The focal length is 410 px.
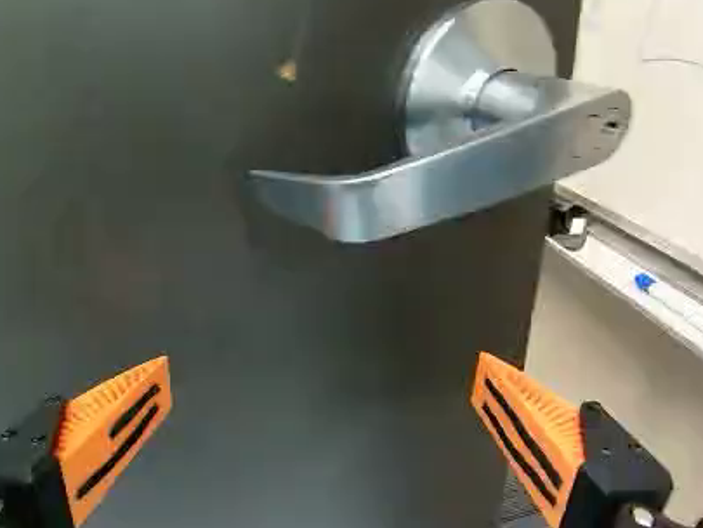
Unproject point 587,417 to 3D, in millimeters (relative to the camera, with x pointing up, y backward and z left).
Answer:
(-50, -140, -75)

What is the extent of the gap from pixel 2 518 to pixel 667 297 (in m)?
0.73

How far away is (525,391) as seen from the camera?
0.506 ft

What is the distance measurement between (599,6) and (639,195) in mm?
291

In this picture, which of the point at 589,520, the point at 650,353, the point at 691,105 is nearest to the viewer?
the point at 589,520

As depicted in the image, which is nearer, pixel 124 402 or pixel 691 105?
pixel 124 402

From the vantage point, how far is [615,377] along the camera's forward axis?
895 millimetres

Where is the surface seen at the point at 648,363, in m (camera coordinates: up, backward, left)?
(-0.185, -0.815, -0.544)

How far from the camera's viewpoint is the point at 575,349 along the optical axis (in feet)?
3.29

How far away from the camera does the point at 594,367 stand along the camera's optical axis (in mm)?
949

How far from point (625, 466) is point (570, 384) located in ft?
3.44

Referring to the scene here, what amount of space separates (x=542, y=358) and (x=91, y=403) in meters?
1.17

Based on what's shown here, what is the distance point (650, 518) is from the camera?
0.11 metres

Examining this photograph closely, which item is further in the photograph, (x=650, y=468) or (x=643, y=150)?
(x=643, y=150)

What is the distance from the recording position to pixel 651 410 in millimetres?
826

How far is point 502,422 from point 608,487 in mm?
50

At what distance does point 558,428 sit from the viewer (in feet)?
0.45

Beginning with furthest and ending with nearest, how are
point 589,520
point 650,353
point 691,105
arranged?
point 650,353, point 691,105, point 589,520

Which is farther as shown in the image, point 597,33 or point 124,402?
point 597,33

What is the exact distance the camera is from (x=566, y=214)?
76.3 cm

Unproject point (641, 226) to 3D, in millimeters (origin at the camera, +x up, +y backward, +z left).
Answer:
(57, -680, -441)

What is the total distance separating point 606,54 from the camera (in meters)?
0.67

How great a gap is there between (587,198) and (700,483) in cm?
54.2
